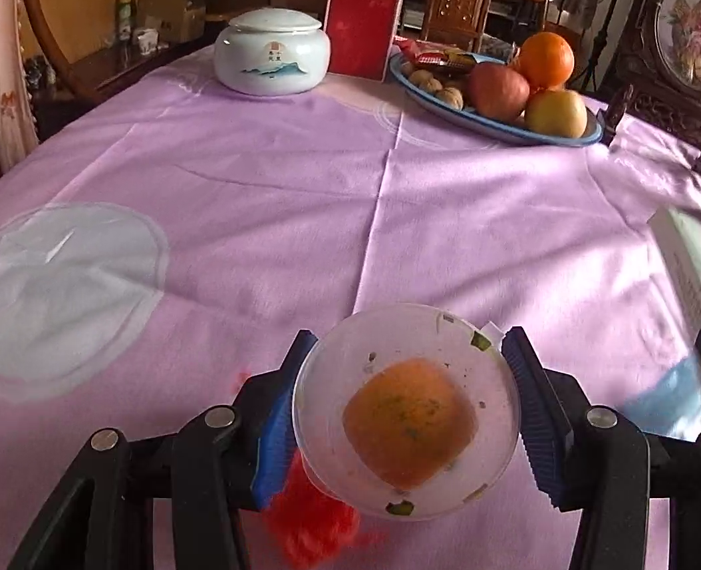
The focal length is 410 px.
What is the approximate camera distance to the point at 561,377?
0.088 meters

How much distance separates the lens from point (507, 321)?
0.731 feet

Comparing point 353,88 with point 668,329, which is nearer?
point 668,329

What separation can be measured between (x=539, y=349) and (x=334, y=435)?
16.1cm

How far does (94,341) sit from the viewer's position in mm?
179

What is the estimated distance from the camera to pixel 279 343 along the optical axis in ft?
0.651

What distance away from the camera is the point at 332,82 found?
0.474m

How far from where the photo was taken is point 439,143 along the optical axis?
1.248ft

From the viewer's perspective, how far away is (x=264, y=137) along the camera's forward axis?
0.340m

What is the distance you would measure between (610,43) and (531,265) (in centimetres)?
234.1

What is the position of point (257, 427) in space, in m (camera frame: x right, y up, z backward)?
(-0.020, -0.030, -0.082)

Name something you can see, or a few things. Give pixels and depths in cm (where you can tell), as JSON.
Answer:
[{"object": "fruit plate", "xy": [583, 136], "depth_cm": 42.8}, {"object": "round plastic sauce cup", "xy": [407, 411], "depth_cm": 9.1}, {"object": "red mesh scrap", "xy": [314, 523]}]

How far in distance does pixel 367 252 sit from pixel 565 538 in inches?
7.64

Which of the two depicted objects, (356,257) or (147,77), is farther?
(147,77)

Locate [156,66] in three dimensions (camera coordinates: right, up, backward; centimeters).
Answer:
(-96.9, 98.3, -159.6)

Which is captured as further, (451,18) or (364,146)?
(451,18)

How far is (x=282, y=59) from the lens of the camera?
0.375 m

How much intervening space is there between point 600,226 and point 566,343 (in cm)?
16.2
